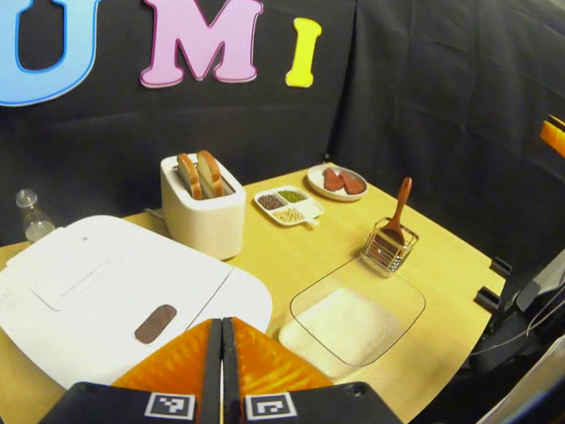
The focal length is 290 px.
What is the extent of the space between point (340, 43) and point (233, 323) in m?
1.178

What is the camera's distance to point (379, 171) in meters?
1.329

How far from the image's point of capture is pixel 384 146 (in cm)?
126.8

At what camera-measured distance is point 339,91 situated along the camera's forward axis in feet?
3.540

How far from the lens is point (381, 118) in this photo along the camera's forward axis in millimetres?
1132

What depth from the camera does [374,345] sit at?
409 millimetres

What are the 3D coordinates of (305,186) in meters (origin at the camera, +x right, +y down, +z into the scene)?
(0.076, -0.091, 0.895)

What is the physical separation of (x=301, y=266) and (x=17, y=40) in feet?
2.584

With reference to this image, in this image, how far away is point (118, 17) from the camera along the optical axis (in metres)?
0.389

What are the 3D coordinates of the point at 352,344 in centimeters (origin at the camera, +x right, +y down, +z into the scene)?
(12.6, 24.4, 40.8)

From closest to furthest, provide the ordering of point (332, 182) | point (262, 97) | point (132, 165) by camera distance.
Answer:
point (132, 165) < point (262, 97) < point (332, 182)

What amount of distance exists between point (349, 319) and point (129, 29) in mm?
802

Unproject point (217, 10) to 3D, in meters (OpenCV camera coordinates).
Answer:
(-0.133, -0.594, 0.540)

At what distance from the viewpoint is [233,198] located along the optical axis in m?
0.497

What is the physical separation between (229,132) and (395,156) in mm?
838

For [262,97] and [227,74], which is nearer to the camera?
[227,74]

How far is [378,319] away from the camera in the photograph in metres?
0.461

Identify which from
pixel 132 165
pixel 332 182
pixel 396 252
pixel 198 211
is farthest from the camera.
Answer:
pixel 332 182

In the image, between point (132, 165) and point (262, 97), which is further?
point (262, 97)

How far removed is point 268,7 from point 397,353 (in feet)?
3.304

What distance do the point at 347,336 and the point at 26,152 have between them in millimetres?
757

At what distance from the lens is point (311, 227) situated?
0.689 metres

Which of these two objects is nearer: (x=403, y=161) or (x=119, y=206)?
(x=119, y=206)
